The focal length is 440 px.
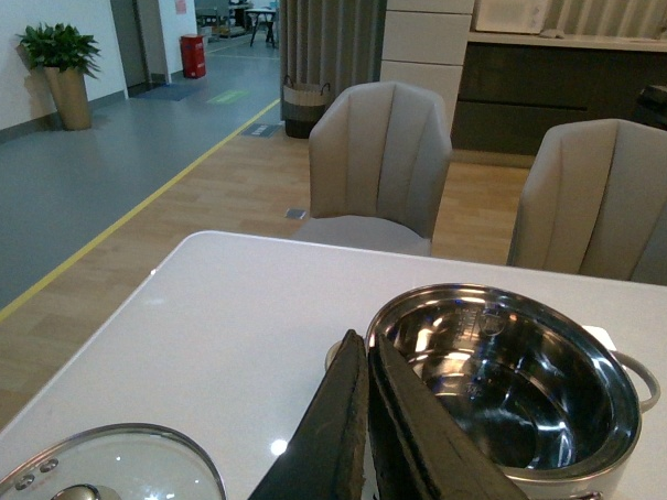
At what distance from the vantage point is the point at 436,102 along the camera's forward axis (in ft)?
4.733

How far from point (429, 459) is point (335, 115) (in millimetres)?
1521

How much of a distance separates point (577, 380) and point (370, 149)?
123.2 centimetres

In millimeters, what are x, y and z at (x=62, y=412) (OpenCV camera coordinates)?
(-320, 192, 507)

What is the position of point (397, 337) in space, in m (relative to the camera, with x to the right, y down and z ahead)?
(0.067, 0.092, 0.464)

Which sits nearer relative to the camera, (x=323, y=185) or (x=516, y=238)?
(x=516, y=238)

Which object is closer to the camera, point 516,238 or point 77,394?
point 77,394

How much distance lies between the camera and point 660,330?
2.291 feet

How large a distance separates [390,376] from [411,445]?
0.017 m

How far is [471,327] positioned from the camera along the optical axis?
0.498 meters

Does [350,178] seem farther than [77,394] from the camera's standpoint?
Yes

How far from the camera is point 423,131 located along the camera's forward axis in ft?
4.785

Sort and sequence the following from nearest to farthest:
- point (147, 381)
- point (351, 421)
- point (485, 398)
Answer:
point (351, 421), point (485, 398), point (147, 381)

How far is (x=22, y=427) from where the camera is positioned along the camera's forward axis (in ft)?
1.593

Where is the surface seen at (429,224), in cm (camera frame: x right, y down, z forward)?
(33.0, -8.9, 152.5)

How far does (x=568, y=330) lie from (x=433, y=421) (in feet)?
1.460

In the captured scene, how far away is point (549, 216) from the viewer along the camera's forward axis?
1171 mm

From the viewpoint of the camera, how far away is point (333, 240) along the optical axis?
1490mm

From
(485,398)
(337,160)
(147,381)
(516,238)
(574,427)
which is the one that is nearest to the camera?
(574,427)

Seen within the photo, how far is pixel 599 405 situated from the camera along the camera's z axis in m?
0.395

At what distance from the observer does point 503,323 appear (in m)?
0.489

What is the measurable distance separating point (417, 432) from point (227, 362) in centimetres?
56.0

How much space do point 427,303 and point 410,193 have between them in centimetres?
111.3
